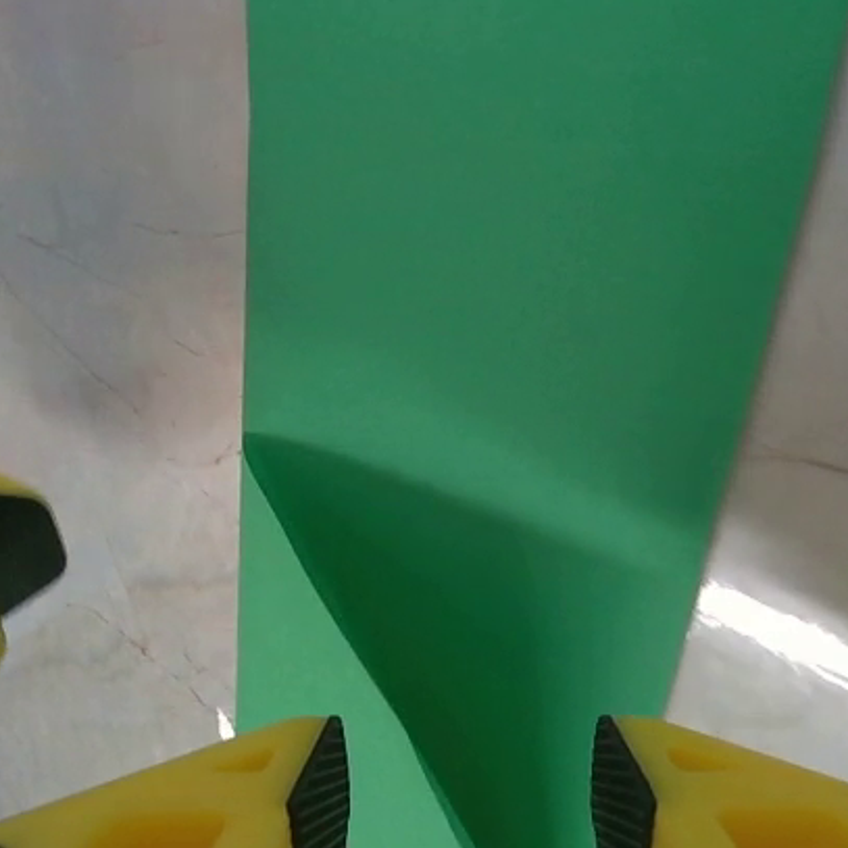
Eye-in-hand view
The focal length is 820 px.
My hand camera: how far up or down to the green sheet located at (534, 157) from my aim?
up by 5.9 cm
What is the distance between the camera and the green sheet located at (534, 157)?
11.5 cm
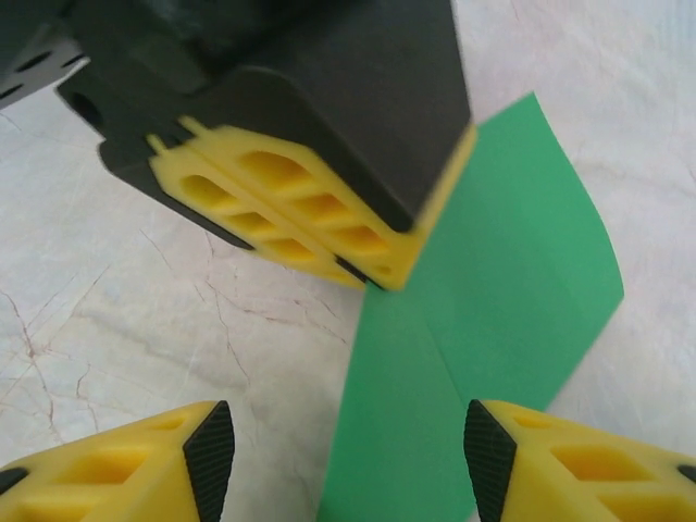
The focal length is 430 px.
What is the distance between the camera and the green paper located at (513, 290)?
17.2 cm
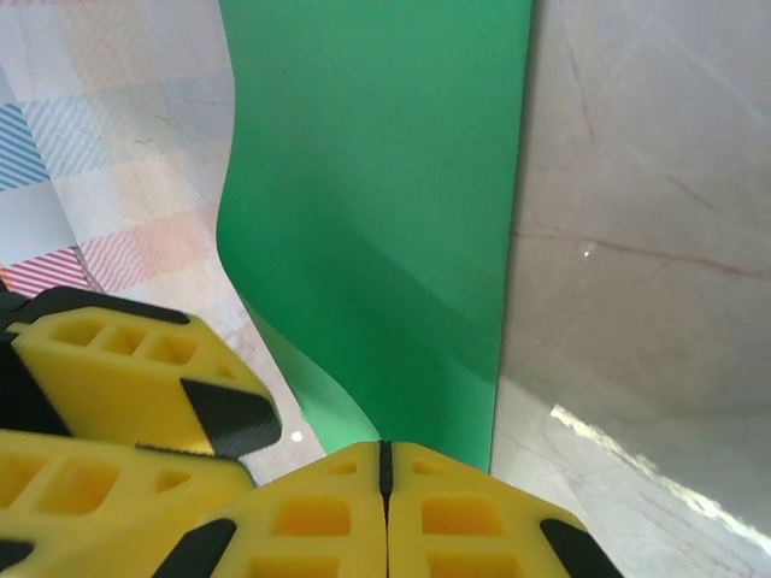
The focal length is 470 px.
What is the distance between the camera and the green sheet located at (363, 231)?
11.6 cm
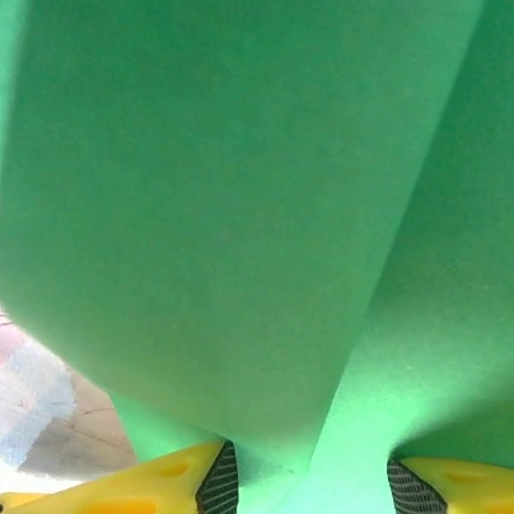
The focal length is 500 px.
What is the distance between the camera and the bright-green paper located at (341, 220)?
5.5 cm
